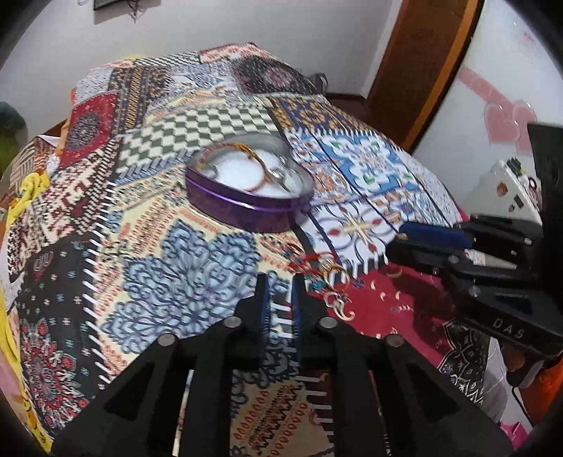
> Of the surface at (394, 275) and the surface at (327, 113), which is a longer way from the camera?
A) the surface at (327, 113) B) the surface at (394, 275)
A) the surface at (327, 113)
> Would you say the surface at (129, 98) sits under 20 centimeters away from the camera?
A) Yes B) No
B) No
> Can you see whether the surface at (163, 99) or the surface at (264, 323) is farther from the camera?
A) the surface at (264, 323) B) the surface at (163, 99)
B) the surface at (163, 99)
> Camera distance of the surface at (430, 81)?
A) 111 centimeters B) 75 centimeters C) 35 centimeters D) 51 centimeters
A) 111 centimeters
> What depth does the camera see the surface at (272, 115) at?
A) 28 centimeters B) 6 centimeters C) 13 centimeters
A) 28 centimeters
